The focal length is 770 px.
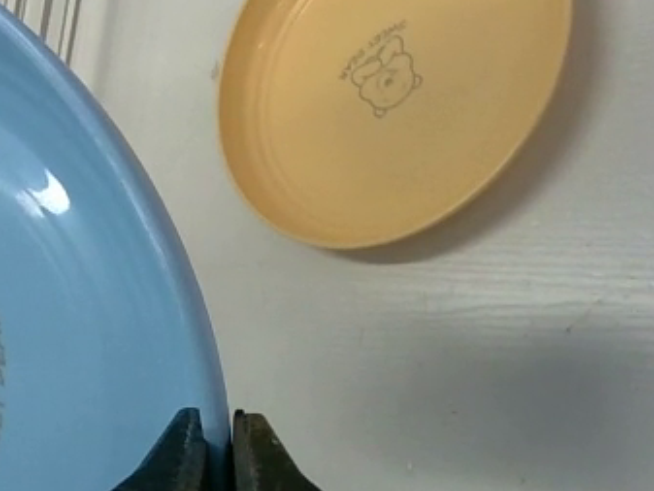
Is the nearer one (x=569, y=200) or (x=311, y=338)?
(x=569, y=200)

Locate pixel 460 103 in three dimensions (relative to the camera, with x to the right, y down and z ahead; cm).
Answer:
(6.3, -6.8, 39.1)

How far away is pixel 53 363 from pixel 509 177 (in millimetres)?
257

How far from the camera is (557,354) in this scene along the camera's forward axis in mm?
342

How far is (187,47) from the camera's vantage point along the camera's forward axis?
514 millimetres

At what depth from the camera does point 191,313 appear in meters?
0.131

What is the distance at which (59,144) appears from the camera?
15.0 cm

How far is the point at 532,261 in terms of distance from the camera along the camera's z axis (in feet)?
1.171

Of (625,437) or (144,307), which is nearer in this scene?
(144,307)

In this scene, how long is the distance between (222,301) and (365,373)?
0.354 feet

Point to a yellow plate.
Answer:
(392, 49)

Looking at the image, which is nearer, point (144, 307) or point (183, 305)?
point (183, 305)

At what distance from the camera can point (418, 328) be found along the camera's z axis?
1.245 ft

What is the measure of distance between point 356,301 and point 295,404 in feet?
0.211

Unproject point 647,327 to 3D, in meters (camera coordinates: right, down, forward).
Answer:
(0.128, 0.034, 0.326)

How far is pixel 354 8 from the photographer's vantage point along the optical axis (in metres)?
0.442

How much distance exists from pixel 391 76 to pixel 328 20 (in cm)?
6.0

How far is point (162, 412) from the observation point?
15.6cm
